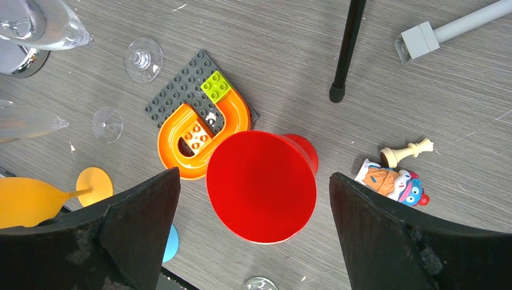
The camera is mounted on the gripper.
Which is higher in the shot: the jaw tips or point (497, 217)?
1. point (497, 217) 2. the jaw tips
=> 2.
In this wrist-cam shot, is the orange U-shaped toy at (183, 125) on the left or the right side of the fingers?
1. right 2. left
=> 2.
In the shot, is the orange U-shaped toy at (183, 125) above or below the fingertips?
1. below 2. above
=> 2.
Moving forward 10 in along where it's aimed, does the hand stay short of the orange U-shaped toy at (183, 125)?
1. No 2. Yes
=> 1.
